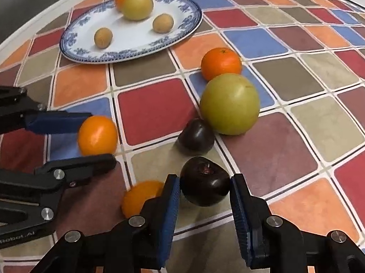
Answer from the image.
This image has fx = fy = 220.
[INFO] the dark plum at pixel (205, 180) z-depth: 115 mm.
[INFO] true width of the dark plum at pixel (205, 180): 30 mm.
